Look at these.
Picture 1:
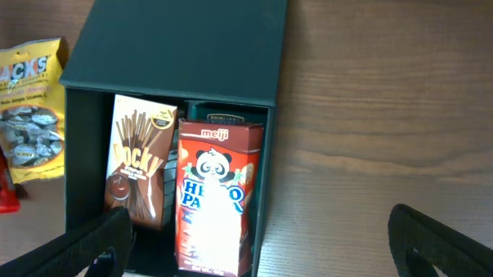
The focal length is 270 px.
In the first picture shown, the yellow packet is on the left.
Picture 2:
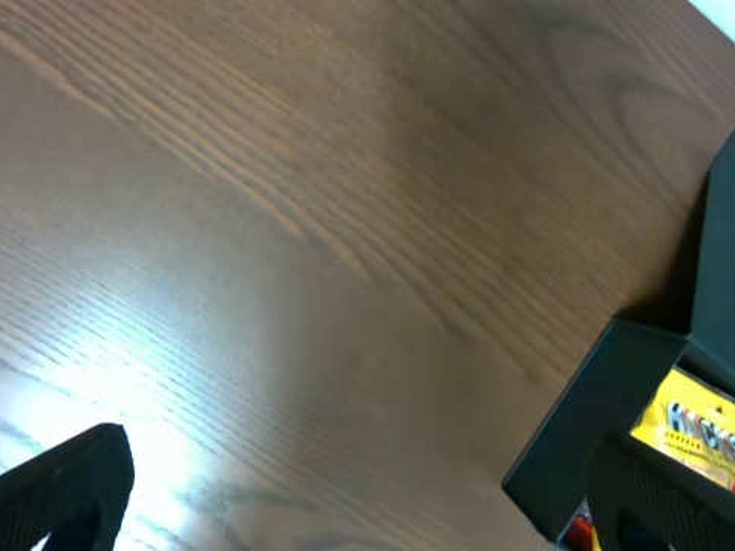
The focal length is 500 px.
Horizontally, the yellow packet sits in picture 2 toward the right.
